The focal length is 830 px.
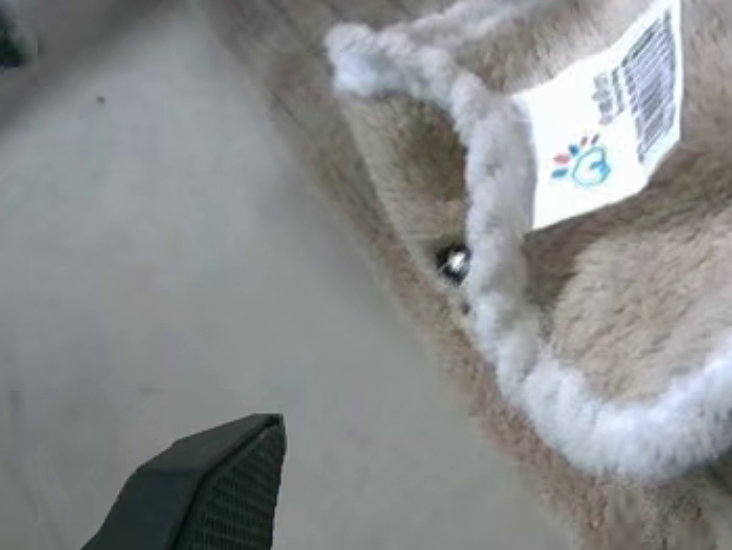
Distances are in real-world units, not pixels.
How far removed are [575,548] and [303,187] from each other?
10.9 centimetres

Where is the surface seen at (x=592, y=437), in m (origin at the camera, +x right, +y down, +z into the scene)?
(0.028, 0.020, 0.099)

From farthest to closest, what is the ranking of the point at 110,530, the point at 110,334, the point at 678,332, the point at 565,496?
the point at 110,334, the point at 565,496, the point at 678,332, the point at 110,530

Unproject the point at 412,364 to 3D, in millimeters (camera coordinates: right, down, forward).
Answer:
(10, 18, 171)

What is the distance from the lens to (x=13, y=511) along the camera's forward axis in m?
0.195

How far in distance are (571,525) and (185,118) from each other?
0.155m

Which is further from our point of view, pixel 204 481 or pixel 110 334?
pixel 110 334

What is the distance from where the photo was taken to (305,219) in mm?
202

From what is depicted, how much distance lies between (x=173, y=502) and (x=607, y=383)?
57 millimetres

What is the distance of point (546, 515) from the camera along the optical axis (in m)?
0.144

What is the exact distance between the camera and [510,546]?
0.146 m

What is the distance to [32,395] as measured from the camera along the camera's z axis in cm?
21.1

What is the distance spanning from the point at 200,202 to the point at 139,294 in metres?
0.028

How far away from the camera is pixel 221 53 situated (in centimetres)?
24.2

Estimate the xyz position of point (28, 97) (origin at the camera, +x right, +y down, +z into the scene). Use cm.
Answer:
(-10.5, -5.5, 27.2)

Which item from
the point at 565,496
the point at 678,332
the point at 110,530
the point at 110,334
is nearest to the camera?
the point at 110,530

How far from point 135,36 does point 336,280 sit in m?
0.121

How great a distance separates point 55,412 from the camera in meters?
0.205

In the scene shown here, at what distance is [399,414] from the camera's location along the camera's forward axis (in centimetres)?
16.8

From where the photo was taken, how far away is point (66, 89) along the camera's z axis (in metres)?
0.267

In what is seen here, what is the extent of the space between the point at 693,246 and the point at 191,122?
161 millimetres

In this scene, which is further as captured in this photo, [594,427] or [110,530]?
[594,427]

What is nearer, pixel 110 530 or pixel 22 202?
pixel 110 530
